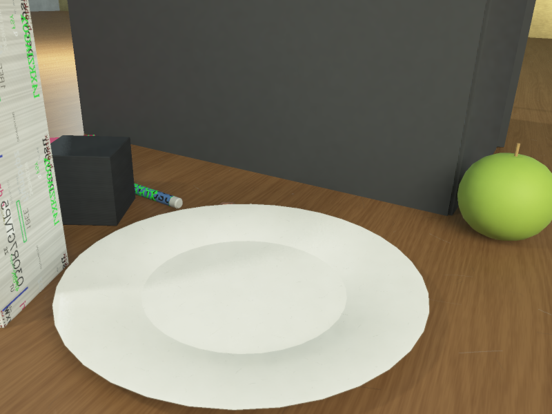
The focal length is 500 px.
[request] Which has more distance from the camera: the block seen at x=93, y=179 or the spot at x=163, y=100?
[reply] the spot at x=163, y=100
[request] What's the camera's distance to the plate seen at x=241, y=306 (centimetres)? No need to be exact.
[reply] 31 centimeters
[request] Ranking the pen seen at x=158, y=196 and the spot at x=257, y=139 by distance from the camera, which comes out farther?
[reply] the spot at x=257, y=139
